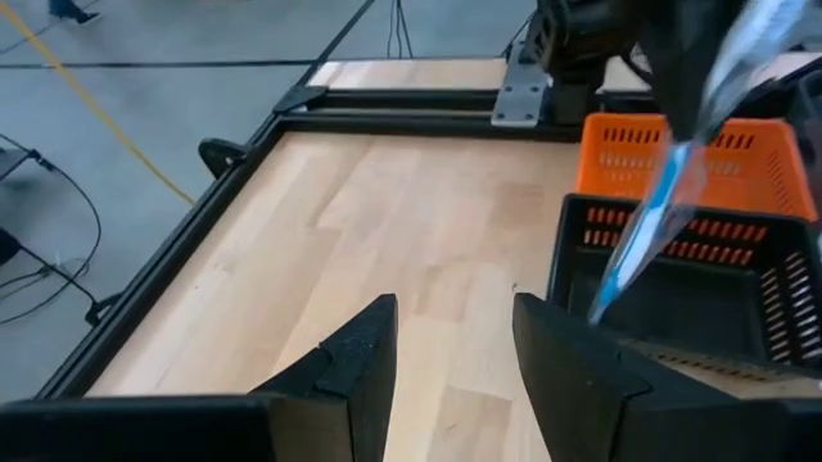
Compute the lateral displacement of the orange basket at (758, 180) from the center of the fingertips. 27.2 centimetres to the right
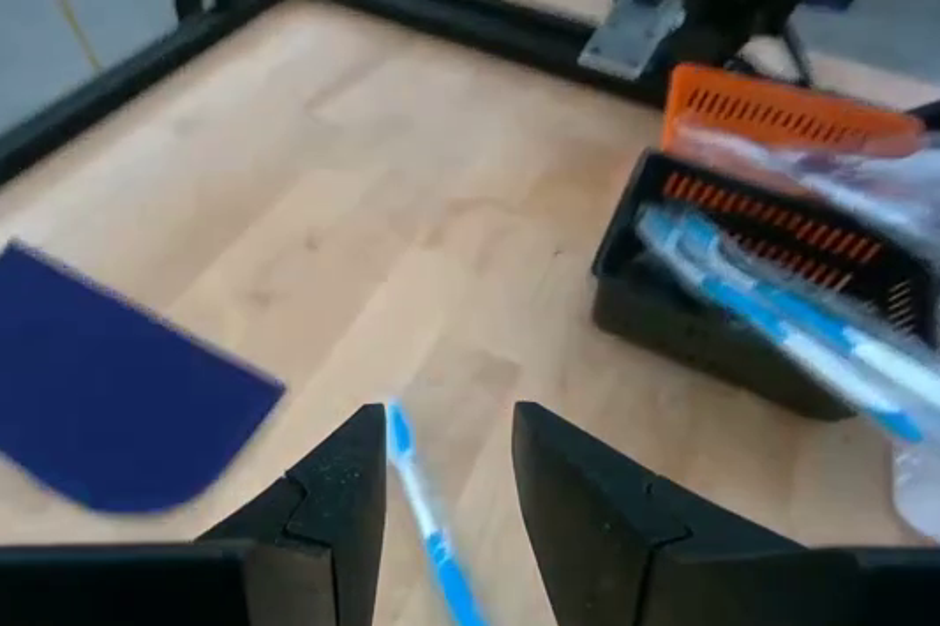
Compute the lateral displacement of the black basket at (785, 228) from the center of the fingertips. 20.9 centimetres to the right
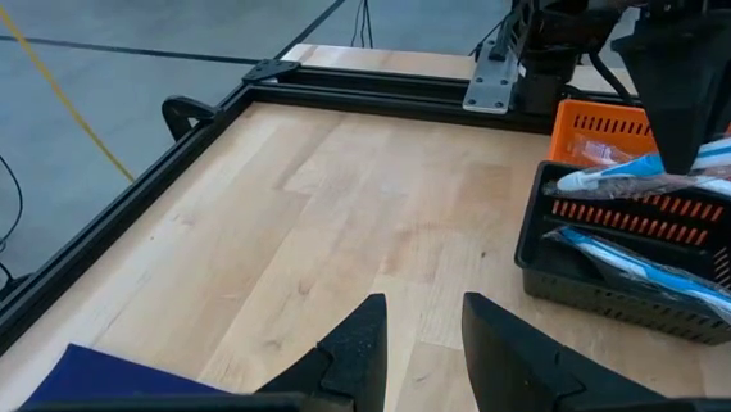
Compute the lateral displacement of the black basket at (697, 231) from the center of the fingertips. 23.2 centimetres to the right
